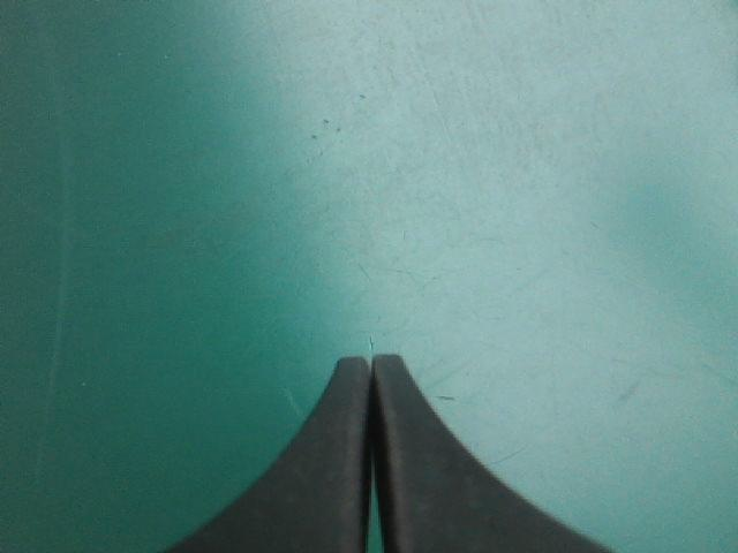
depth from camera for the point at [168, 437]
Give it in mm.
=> Around 320 mm.
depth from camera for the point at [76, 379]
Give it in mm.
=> Around 331 mm.
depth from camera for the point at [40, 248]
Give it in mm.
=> Around 355 mm.
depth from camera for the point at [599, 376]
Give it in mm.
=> Around 319 mm.
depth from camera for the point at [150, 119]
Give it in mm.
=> Around 378 mm.
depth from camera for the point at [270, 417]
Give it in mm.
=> Around 320 mm.
